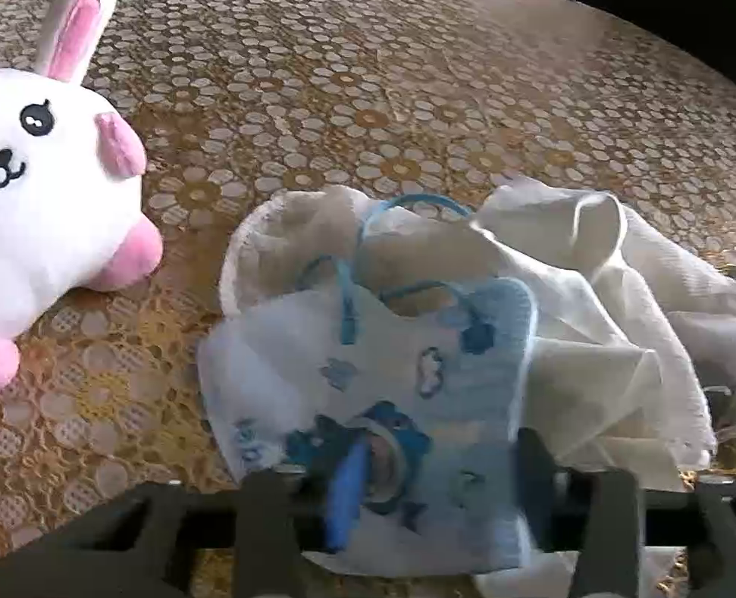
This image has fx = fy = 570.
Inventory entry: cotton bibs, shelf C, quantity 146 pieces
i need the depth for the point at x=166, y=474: 16.4 cm
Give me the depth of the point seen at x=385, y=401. 15.7 cm
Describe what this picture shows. A gripper is over a light bib with blue prints and ties, which lies with cream cloth on a flower-patterned surface beside a white and pink plush rabbit.
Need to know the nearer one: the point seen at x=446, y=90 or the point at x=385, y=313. the point at x=385, y=313
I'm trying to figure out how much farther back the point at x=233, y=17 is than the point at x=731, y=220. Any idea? 7.6 cm
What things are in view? A white and pink plush toy, a blue-printed baby bib, some cream cloth, a flower-patterned covering and dark gripper parts are in view.
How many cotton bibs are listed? The entry lists 146 pieces.
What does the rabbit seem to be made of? Soft plush fabric
